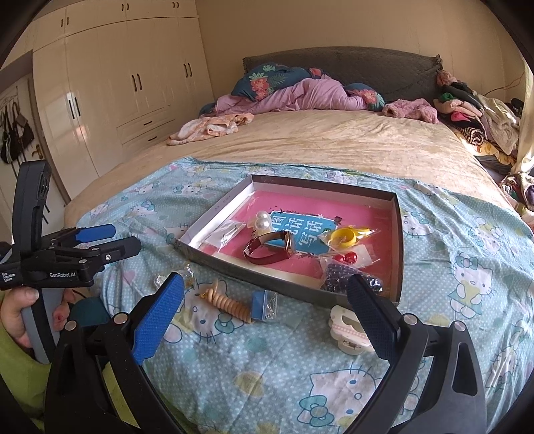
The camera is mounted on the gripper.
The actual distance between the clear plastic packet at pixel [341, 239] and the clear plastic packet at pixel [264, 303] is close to 132 mm.
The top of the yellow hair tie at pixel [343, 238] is 36 mm above the bed.
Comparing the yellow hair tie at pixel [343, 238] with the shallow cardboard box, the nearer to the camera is the yellow hair tie.
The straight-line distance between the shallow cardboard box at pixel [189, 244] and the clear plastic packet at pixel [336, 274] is 219 mm.
